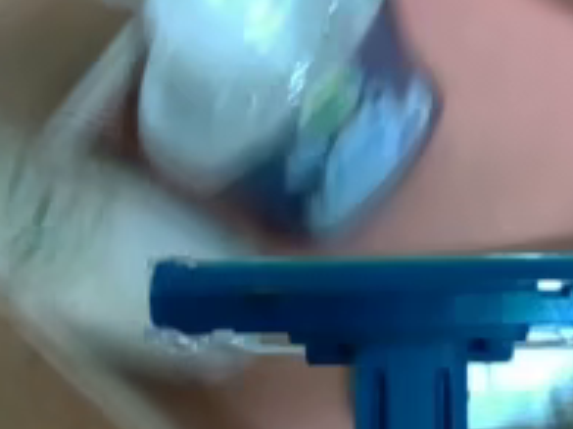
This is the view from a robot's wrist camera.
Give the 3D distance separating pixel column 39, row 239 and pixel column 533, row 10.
approximately 8.6 in
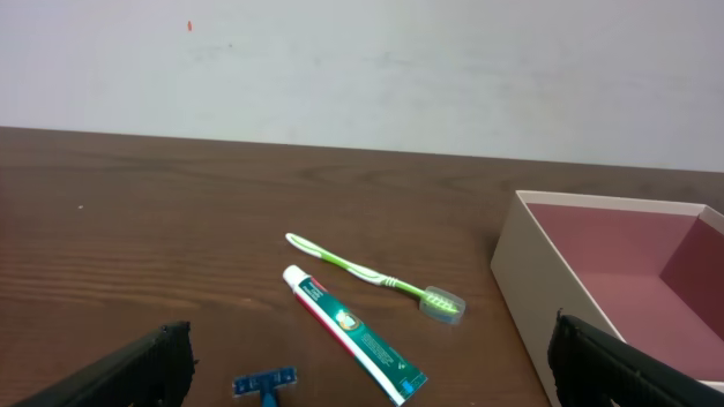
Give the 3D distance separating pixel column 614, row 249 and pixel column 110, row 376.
approximately 17.3 in
